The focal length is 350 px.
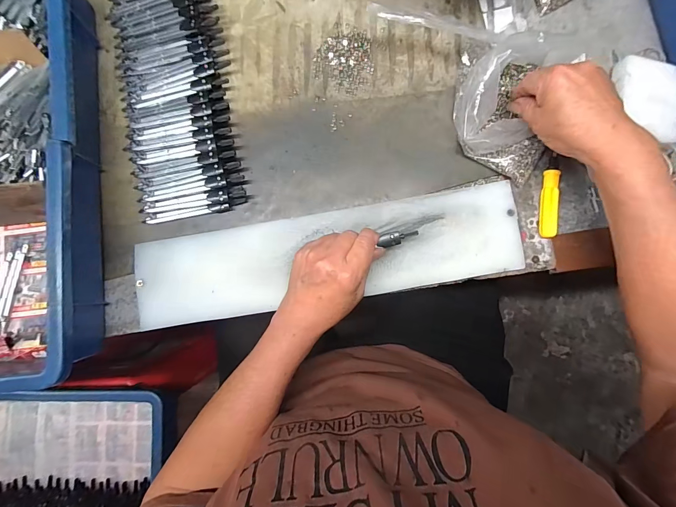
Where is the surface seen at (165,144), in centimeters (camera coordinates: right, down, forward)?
(-18.8, -11.9, 37.7)

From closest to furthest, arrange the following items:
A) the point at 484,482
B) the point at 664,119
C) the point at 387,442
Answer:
the point at 484,482 < the point at 387,442 < the point at 664,119

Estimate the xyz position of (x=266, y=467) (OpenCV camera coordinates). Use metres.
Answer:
(-0.053, 0.158, 0.256)

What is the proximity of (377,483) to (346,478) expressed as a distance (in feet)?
0.079

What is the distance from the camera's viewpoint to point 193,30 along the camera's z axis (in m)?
0.370

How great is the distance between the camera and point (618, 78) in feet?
1.164

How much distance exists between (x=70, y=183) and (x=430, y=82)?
37.6 cm

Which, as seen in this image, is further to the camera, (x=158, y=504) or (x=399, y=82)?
(x=399, y=82)

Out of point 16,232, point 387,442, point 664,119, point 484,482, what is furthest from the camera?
point 16,232

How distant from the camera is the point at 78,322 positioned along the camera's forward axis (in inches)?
12.51

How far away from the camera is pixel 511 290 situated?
99.3 centimetres

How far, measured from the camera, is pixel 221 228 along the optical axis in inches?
14.73

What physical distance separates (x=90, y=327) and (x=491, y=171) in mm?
435

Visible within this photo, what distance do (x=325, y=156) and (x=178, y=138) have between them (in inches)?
6.28

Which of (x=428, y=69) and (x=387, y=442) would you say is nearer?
(x=387, y=442)

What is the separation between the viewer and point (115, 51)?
0.401m

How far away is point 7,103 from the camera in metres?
0.313

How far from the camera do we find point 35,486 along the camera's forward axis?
1.615 feet

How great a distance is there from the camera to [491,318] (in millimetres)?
440

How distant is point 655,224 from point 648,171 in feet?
0.135

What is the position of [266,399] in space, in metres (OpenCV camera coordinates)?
(-0.064, 0.132, 0.313)

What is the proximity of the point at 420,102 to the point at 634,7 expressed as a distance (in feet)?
0.831
